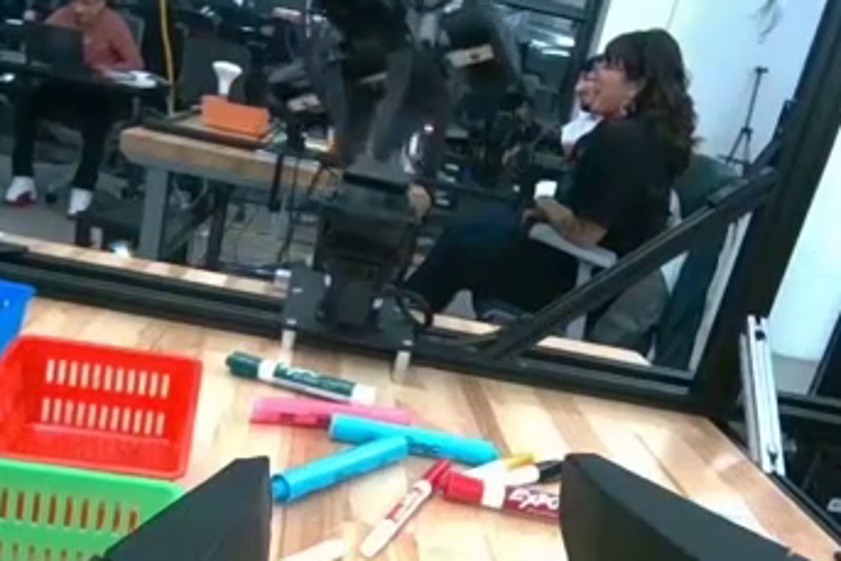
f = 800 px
the blue marker at x=337, y=469 lateral side:
left
TCP lateral offset to the red basket at x=77, y=402:
left by 18.4 cm
